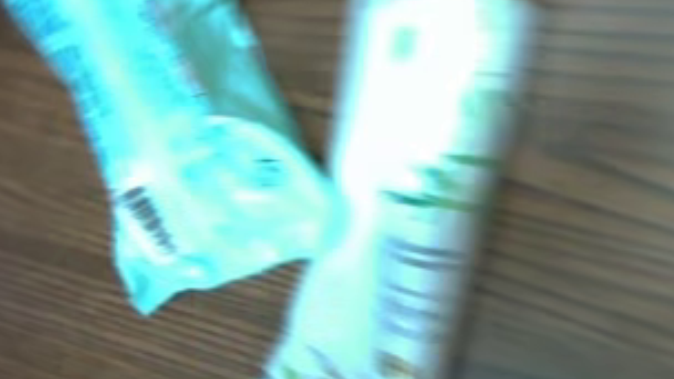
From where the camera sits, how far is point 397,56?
19.7cm

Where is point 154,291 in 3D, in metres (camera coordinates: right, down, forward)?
(-0.058, 0.034, 0.248)

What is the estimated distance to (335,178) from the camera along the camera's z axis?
0.213 meters

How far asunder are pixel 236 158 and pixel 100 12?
6.2 centimetres

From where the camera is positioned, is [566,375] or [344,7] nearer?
[566,375]

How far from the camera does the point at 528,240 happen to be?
8.68 inches

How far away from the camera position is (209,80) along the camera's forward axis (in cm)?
22.8

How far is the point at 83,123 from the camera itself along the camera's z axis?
0.280 m

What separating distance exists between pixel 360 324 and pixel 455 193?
1.83 inches

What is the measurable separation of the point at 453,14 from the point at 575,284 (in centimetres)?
9.1

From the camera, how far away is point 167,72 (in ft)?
0.739

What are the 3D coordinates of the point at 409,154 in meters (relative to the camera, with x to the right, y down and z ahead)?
(0.020, -0.010, 0.197)

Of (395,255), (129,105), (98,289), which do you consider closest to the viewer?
(395,255)

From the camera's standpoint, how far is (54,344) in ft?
0.953

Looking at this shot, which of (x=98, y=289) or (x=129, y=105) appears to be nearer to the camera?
(x=129, y=105)

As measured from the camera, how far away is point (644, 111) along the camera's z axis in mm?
205

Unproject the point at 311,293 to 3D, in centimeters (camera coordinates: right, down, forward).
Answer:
(-0.7, 3.0, 21.3)

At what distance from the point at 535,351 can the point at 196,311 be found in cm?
12.1

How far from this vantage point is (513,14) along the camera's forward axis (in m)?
0.184

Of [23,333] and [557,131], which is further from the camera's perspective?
[23,333]

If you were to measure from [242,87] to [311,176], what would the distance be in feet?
0.139

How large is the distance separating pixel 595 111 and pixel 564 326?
0.068 m

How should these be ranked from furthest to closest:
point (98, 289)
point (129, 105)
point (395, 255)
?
point (98, 289), point (129, 105), point (395, 255)
